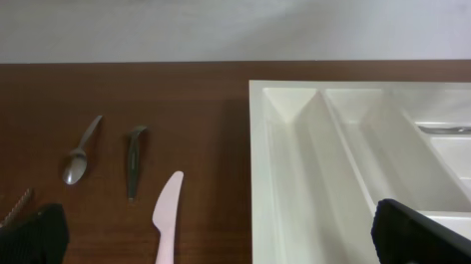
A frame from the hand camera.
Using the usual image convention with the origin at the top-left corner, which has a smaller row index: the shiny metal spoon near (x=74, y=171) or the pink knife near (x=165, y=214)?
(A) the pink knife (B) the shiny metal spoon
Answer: (B) the shiny metal spoon
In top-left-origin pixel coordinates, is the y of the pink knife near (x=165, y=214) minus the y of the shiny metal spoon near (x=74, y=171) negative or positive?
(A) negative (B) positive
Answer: (B) positive
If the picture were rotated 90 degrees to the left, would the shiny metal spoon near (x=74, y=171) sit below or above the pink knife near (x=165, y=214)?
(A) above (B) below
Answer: (B) below
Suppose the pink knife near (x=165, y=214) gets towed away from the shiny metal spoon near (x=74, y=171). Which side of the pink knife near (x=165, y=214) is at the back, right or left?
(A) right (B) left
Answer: (B) left
